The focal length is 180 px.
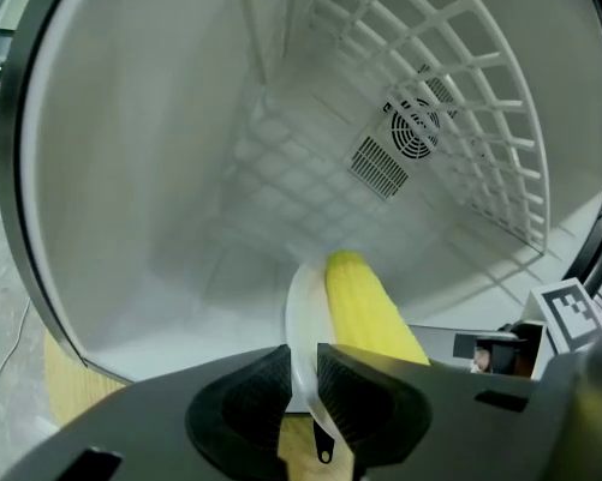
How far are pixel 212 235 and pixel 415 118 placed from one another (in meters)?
0.283

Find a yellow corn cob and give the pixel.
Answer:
[367,307]

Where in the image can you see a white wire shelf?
(457, 96)

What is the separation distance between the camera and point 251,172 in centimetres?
21.7

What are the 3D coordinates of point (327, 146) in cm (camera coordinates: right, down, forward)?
(3.2, -11.7, 21.4)

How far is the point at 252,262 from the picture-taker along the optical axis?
20.1cm

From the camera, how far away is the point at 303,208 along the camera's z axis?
0.247 m

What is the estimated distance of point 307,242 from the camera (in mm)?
270

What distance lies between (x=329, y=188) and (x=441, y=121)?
0.630ft

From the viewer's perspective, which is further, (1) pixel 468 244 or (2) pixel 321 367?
(1) pixel 468 244

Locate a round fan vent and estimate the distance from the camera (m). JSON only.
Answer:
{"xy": [413, 131], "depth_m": 0.196}

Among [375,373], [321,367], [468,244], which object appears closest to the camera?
[375,373]

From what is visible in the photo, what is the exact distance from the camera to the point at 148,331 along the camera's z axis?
0.278ft

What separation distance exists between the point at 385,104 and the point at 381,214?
15.0cm

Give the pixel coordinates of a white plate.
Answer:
[302,312]

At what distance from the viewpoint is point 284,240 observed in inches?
10.36

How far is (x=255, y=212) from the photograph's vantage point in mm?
240

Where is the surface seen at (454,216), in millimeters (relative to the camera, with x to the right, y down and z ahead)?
(267, -48, 262)

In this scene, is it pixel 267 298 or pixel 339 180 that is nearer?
pixel 267 298

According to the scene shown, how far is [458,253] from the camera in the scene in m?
0.239

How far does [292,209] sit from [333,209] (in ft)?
0.188
